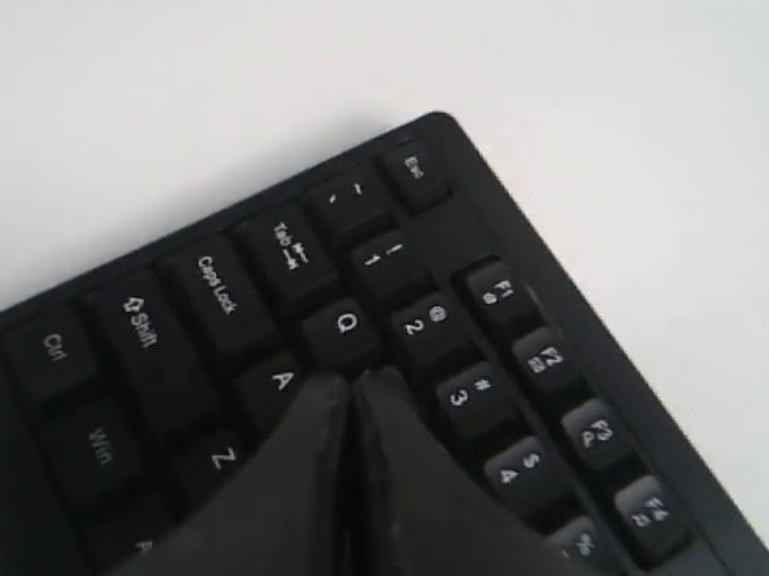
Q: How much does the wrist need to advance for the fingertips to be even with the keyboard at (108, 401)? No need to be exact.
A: The keyboard: 45 mm.
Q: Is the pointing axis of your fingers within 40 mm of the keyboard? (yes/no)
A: no
